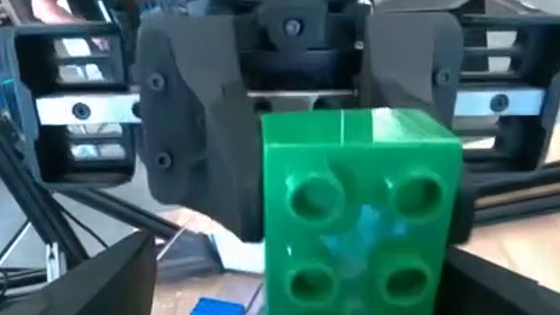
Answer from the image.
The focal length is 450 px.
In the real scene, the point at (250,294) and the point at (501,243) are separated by 0.300 meters, point to point.
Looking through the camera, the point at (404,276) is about 0.085 meters away.
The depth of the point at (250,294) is 0.560 meters.
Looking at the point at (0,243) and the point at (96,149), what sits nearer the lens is the point at (96,149).
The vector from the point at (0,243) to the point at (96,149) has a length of 3.131 meters.
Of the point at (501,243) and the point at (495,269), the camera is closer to the point at (495,269).
